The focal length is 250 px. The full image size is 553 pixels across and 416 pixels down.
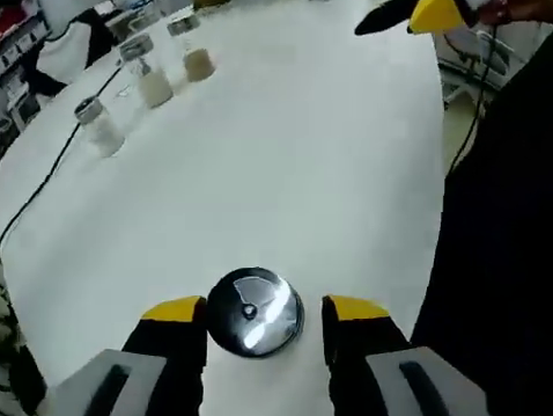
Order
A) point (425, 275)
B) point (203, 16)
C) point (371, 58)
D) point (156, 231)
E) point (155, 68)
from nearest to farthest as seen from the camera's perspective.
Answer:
point (425, 275) → point (156, 231) → point (155, 68) → point (371, 58) → point (203, 16)

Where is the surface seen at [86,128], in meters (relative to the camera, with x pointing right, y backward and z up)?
(-0.276, -0.260, 0.111)

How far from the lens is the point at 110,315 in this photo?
0.185 meters

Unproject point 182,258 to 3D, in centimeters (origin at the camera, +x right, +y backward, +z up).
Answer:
(-8.8, -21.4, -4.9)

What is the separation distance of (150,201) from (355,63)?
1.307ft

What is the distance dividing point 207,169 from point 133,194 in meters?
0.101

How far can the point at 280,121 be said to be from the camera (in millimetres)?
297

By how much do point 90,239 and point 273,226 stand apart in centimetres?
22.6

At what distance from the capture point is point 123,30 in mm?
1816

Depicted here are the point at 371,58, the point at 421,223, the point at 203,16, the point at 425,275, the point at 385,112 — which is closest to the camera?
the point at 425,275

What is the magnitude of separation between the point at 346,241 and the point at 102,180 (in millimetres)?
327

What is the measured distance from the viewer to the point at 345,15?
1.774 ft

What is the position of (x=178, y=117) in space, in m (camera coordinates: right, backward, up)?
(-0.148, -0.330, 0.135)

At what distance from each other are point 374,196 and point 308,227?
7.4cm

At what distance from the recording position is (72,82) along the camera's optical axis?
62.8 cm

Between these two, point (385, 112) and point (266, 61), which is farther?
point (266, 61)

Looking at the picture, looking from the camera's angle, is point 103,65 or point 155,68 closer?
point 155,68

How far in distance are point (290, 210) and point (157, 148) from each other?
0.206 meters

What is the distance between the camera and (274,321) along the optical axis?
100mm

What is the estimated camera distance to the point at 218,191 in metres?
0.250

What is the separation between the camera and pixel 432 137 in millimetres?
259

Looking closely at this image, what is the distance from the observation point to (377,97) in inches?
12.06

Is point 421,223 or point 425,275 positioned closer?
point 425,275
